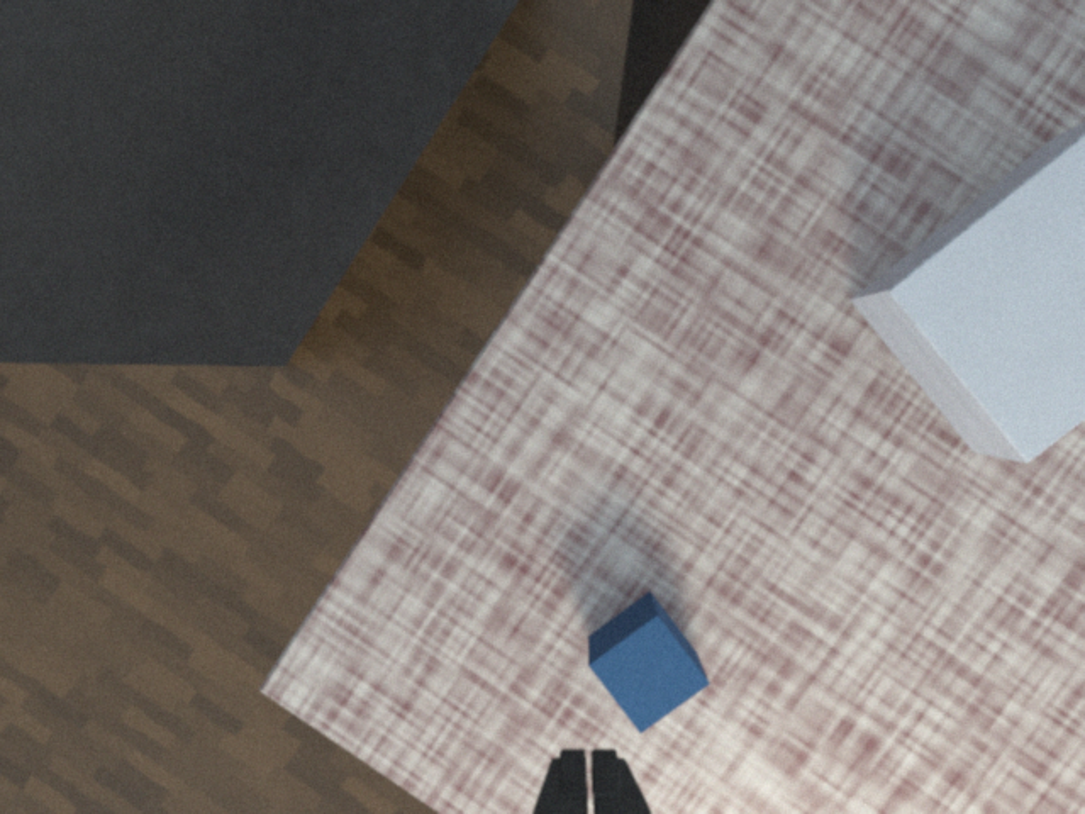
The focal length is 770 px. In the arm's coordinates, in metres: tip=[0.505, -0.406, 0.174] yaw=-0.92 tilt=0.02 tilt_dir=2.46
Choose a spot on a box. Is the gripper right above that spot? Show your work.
Box: pixel (999, 307)
Where the gripper would land: (585, 539)
Error right in the image ≈ 0.170 m
Error up in the image ≈ 0.107 m
Image right, in the arm's axes = (cos(yaw), sin(yaw)) = (cos(-0.92), sin(-0.92)) = (0.606, -0.796)
Image up, in the arm's axes = (-sin(yaw), cos(yaw)) = (0.796, 0.606)
Move = error right × image right + error up × image up = 0.170 × (0.606, -0.796) + 0.107 × (0.796, 0.606) = (0.188, -0.070) m
New position = tip + move = (0.505, -0.406) + (0.188, -0.070) = (0.693, -0.476) m
Distance to move = √(0.188² + (-0.070)²) = 0.201 m
Lined up (within 0.02 m)? 0.201 ≥ 0.02, so no
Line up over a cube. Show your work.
Cube: pixel (645, 662)
Where the gripper would land: (585, 539)
Error right in the image ≈ 0.025 m
Error up in the image ≈ -0.046 m
Image right, in the arm's axes = (cos(yaw), sin(yaw)) = (cos(-0.92), sin(-0.92)) = (0.606, -0.796)
Image up, in the arm's axes = (-sin(yaw), cos(yaw)) = (0.796, 0.606)
Move = error right × image right + error up × image up = 0.025 × (0.606, -0.796) + (-0.046) × (0.796, 0.606) = (-0.021, -0.048) m
New position = tip + move = (0.505, -0.406) + (-0.021, -0.048) = (0.484, -0.454) m
Distance to move = √((-0.021)² + (-0.048)²) = 0.052 m
Lined up before the move (within 0.02 m)? 0.052 ≥ 0.02, so no
